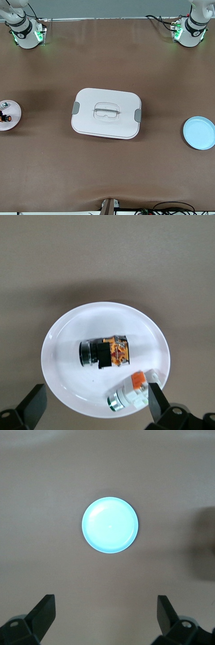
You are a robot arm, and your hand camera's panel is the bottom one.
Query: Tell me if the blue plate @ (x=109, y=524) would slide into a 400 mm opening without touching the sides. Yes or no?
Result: Yes
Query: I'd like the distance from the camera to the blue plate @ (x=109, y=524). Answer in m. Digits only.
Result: 0.583
